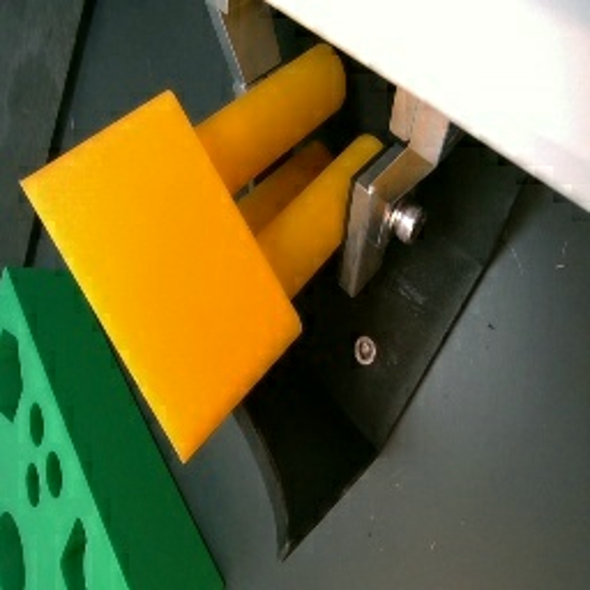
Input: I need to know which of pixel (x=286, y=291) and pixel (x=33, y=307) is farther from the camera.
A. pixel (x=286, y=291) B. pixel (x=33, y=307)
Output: B.
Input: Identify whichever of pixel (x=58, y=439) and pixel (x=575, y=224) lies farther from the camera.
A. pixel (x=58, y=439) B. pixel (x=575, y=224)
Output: A.
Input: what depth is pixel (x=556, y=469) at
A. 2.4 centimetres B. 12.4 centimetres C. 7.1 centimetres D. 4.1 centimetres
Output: B.
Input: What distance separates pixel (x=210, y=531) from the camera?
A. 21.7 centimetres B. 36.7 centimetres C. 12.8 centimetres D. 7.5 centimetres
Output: A.
